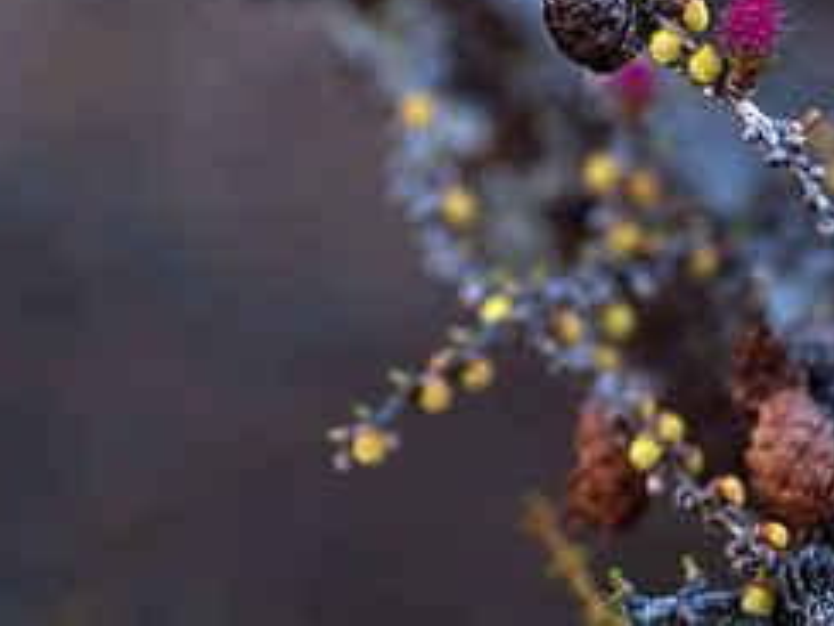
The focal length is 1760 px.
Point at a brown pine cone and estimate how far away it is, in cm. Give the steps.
Position in the image: (798, 463)
Endpoints: (781, 391), (815, 525)
Span in pixels = sqrt((815 - 781)^2 + (525 - 391)^2) = 138 px
Physical span ≈ 2.3 cm
Distance from the camera = focal length * physical span / span in pixels = 1760 * 2.3 / 138 = 29.3 cm
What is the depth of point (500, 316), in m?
0.341
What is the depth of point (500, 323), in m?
0.346
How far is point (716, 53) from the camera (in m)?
0.265
